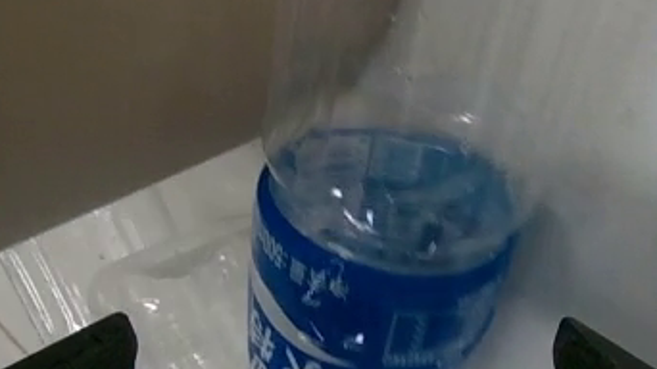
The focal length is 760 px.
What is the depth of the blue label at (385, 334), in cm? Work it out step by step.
Real size ≈ 5.5 cm
Edge pixels: (251, 298), (466, 357)
Size in the image = sqrt((466 - 251)^2 + (357 - 298)^2) = 223 px
Depth = focal length * real size / size in the image = 760 * 5.5 / 223 = 18.7 cm
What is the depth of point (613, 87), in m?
0.168
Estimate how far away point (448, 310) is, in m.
0.167
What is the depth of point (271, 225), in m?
0.172
